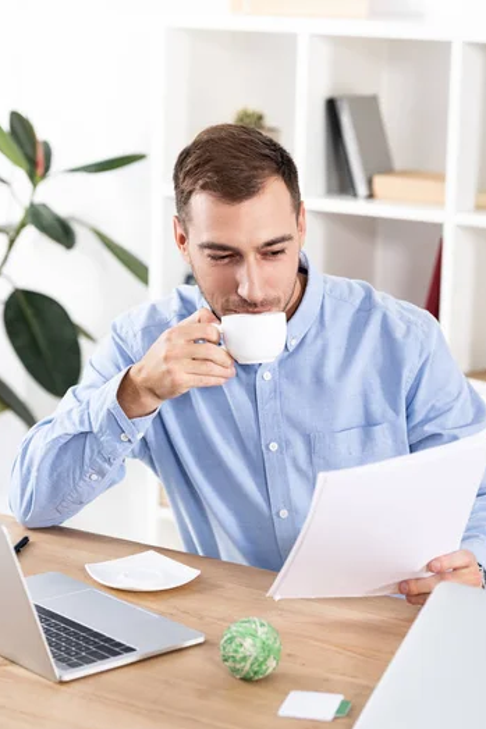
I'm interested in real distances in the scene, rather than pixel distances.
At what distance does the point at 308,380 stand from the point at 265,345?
0.94 feet

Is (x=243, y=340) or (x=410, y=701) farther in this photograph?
(x=243, y=340)

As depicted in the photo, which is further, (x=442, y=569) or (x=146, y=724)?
(x=442, y=569)

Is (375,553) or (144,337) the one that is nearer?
(375,553)

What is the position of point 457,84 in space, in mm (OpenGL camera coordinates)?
(461, 603, -2937)

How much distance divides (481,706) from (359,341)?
0.83 meters

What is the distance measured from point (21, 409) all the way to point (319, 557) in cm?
204

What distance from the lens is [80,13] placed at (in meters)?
3.74

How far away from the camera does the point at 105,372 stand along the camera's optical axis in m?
2.12

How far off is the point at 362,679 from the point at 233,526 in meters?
0.63

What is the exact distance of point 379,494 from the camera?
5.06 feet

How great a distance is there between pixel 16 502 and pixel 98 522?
6.45ft

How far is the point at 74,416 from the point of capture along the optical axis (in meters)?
1.96

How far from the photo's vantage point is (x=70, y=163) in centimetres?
384

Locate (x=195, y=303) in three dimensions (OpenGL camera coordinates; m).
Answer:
(-0.08, 0.10, -2.17)

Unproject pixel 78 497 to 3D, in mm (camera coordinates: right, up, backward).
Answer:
(-240, -194, -2002)

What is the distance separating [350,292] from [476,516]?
0.42 metres

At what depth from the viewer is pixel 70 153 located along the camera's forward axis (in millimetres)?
3823

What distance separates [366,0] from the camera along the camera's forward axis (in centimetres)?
313

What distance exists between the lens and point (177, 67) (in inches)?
131

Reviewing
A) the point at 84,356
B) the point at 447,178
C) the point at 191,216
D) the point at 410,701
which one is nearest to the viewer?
the point at 410,701

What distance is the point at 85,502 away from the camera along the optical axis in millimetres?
2043

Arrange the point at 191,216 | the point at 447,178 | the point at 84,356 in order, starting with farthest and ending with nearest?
the point at 84,356, the point at 447,178, the point at 191,216
